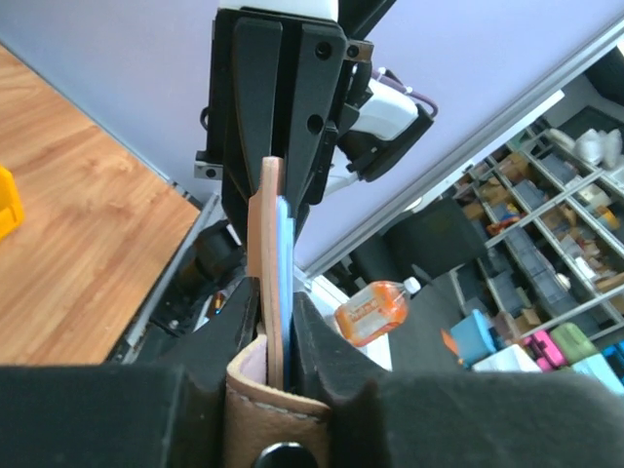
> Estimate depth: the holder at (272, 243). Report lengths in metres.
0.116
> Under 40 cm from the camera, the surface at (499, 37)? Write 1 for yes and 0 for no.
0
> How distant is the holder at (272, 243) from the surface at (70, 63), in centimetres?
89.8
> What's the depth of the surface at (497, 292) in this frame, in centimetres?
472.4
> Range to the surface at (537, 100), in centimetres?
77.9
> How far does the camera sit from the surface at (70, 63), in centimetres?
80.1
